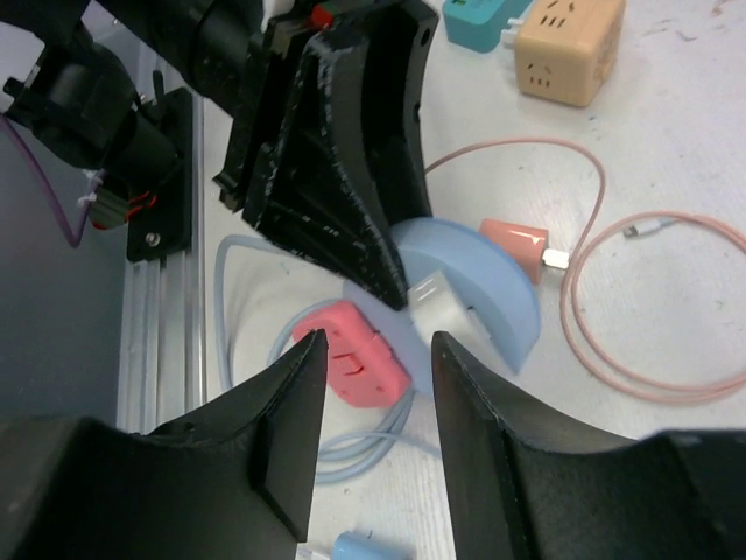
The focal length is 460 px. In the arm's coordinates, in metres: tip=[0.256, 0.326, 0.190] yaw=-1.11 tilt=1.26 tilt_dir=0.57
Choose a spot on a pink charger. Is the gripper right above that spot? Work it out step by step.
Pink charger: pixel (366, 376)
Going straight down, the gripper lands at: (466, 405)
Error right in the picture: about -0.041 m
Error up in the picture: about 0.008 m
Picture right, in the arm's axes = (cos(yaw), sin(yaw)) = (cos(-1.11), sin(-1.11)) = (0.445, -0.896)
Picture up, in the arm's axes = (-sin(yaw), cos(yaw)) = (0.896, 0.445)
Move = error right * picture right + error up * picture up = -0.041 * (0.445, -0.896) + 0.008 * (0.896, 0.445) = (-0.011, 0.040) m
Target = tip + move = (0.256, 0.326) + (-0.011, 0.040) = (0.245, 0.366) m
Distance to move = sqrt((-0.011)^2 + 0.040^2) = 0.041 m
Lined up (within 0.02 m)? 0.041 >= 0.02, so no
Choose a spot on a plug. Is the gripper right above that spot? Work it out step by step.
Plug: pixel (568, 37)
Going straight down, the gripper lands at: (466, 405)
Error right in the picture: about 0.094 m
Error up in the picture: about 0.229 m
Picture right, in the arm's axes = (cos(yaw), sin(yaw)) = (cos(-1.11), sin(-1.11)) = (0.445, -0.896)
Picture up, in the arm's axes = (-sin(yaw), cos(yaw)) = (0.896, 0.445)
Move = error right * picture right + error up * picture up = 0.094 * (0.445, -0.896) + 0.229 * (0.896, 0.445) = (0.247, 0.018) m
Target = tip + move = (0.256, 0.326) + (0.247, 0.018) = (0.503, 0.344) m
Distance to move = sqrt(0.247^2 + 0.018^2) = 0.248 m
Lined up (within 0.02 m)? 0.248 >= 0.02, so no
